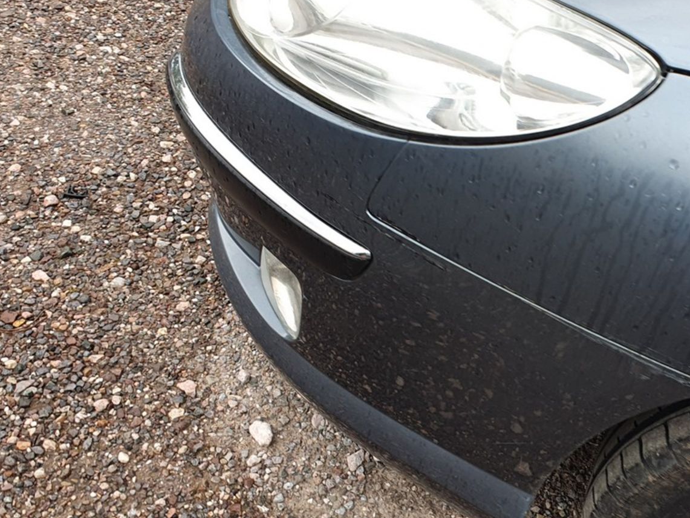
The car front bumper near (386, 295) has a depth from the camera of 1.31 m.
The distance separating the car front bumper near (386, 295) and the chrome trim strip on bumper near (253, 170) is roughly 0.23 m.
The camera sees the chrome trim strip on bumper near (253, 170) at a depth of 1.39 m.
